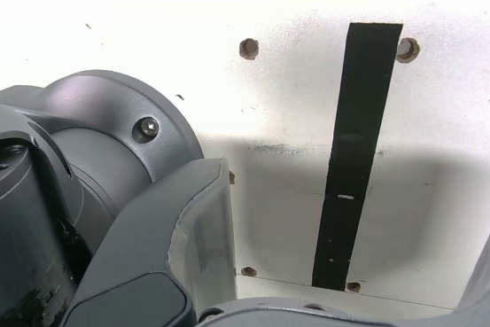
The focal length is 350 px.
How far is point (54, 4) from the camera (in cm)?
16.0
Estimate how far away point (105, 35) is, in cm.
16.2
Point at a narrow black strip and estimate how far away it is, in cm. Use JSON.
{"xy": [371, 42], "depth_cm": 13.8}
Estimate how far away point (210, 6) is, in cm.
14.5
